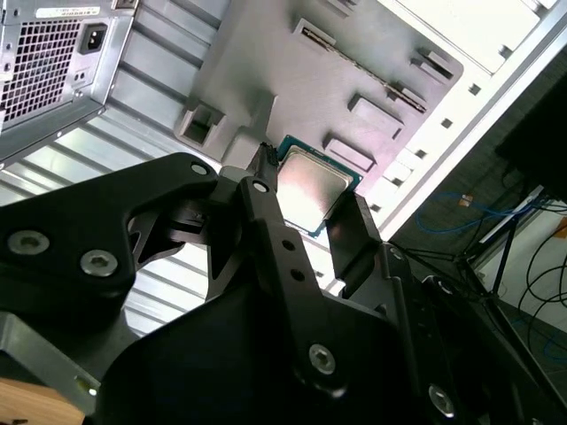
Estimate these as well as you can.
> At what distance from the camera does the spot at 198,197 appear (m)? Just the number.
0.108
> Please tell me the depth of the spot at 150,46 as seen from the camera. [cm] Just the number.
33.2
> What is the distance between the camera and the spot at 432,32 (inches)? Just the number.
12.6
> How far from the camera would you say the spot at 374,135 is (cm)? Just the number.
36.5
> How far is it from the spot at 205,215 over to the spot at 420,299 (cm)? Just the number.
6.9
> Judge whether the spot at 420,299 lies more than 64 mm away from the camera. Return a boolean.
true
